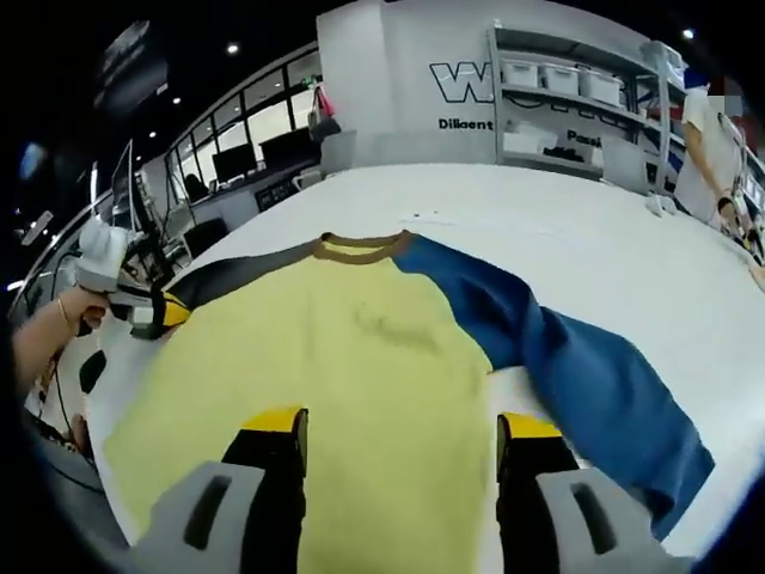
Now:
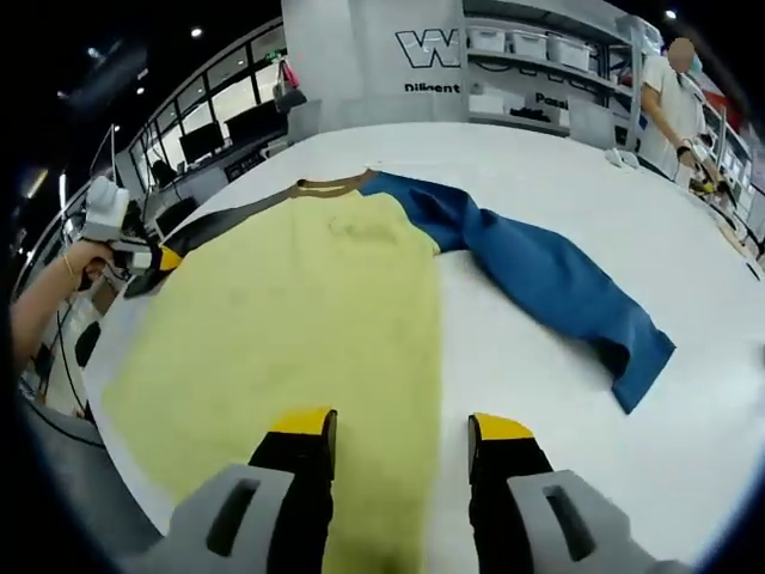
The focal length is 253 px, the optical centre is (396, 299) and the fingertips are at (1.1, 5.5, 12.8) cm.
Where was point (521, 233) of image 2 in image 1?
[589, 350]
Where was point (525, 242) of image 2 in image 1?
[592, 363]
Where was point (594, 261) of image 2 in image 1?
[654, 368]
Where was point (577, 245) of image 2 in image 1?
[640, 351]
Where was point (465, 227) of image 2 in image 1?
[524, 336]
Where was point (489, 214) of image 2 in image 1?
[556, 324]
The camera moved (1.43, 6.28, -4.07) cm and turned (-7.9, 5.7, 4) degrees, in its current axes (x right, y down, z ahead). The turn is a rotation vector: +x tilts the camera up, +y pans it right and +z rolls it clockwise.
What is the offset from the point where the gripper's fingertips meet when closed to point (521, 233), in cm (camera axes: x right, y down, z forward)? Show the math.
In image 1: (589, 350)
Lens distortion: too large to triangulate
Depth ~ 19.7 cm
Right of the camera ~ 10.9 cm
Down from the camera ~ -5.8 cm
Offset = (right, down, depth) - fingertips = (10.9, -5.8, 19.7) - (1.1, 5.5, 12.8) = (9.8, -11.3, 6.9) cm
If I closed now, would that point be between the fingertips? no
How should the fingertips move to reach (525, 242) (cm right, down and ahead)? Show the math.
In image 1: (592, 363)
Lens distortion: too large to triangulate
Depth ~ 18.9 cm
Right of the camera ~ 10.8 cm
Down from the camera ~ -4.8 cm
Offset = (right, down, depth) - fingertips = (10.8, -4.8, 18.9) - (1.1, 5.5, 12.8) = (9.7, -10.3, 6.1) cm
If I closed now, would that point be between the fingertips? no
